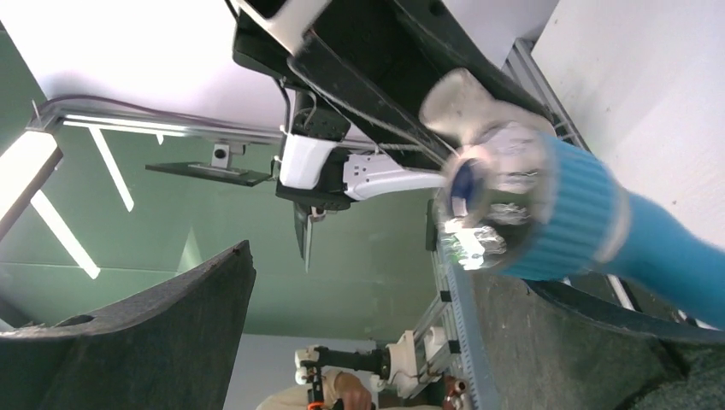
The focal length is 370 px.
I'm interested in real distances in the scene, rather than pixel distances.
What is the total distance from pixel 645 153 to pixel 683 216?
83 millimetres

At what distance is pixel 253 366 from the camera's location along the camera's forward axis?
192.8 cm

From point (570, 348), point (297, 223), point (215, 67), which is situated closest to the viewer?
point (570, 348)

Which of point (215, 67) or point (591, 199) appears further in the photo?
point (215, 67)

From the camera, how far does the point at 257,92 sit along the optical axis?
2.515ft

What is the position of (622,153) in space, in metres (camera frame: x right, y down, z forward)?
(0.306, -0.062, 0.434)

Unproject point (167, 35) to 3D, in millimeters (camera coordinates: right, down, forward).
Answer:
(-362, -311, 668)

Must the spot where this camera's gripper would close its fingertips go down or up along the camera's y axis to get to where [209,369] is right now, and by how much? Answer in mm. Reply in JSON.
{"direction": "down", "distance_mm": 30}

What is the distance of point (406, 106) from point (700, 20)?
347 mm

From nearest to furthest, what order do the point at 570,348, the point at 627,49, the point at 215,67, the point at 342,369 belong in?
1. the point at 570,348
2. the point at 627,49
3. the point at 215,67
4. the point at 342,369

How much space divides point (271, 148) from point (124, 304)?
0.816 m

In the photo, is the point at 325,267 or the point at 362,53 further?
the point at 325,267

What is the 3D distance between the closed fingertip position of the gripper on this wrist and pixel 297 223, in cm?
77.9

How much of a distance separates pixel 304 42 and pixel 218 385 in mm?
170

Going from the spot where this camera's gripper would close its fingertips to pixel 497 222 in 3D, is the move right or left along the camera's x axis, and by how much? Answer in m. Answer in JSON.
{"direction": "right", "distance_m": 0.035}

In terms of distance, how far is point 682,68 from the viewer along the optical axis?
1.215 ft

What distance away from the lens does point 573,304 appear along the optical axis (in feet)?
0.275

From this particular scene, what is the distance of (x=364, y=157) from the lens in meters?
0.563

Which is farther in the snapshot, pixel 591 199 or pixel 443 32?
pixel 443 32

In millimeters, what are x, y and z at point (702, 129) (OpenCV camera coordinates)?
(320, -72, 346)

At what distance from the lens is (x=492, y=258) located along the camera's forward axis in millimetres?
96

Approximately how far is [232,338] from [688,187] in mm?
431

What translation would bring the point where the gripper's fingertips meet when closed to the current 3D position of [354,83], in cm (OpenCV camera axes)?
(-0.4, -8.3, 5.0)

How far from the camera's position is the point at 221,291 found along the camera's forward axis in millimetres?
111

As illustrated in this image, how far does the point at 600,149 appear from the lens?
470mm

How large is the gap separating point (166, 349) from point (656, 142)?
48.3cm

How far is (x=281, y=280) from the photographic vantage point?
1664 millimetres
